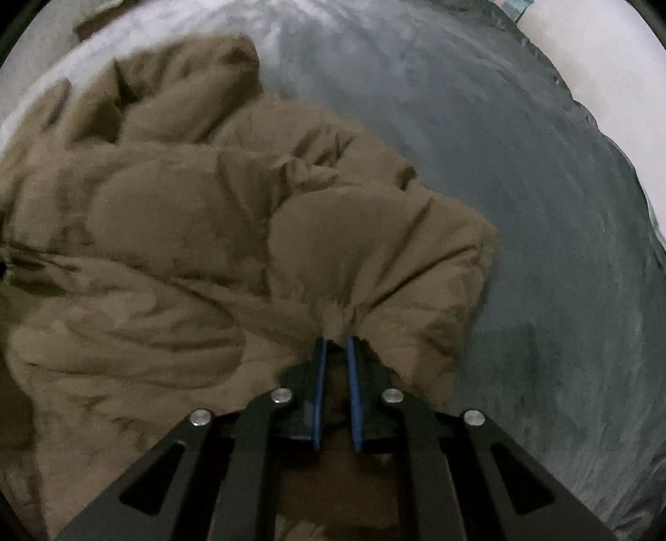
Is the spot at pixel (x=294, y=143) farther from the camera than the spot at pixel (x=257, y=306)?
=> Yes
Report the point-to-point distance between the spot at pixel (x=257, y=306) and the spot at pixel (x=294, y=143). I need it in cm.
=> roughly 9.2 cm
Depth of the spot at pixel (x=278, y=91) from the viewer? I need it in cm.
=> Looks like 19.7 cm.
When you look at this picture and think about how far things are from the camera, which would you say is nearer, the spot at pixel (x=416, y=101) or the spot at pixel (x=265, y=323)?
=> Should be the spot at pixel (x=265, y=323).
